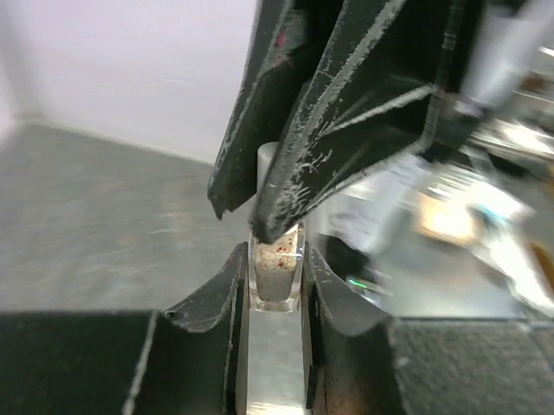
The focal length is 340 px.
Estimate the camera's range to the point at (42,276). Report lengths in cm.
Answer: That's 56.3cm.
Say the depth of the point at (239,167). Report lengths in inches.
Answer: Around 4.5in.
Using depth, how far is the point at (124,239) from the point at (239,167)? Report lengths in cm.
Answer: 60.8cm
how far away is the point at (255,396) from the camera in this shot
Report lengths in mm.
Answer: About 523mm from the camera.
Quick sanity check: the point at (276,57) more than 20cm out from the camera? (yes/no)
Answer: No.
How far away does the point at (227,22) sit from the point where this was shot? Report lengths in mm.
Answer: It's roughly 663mm from the lens.
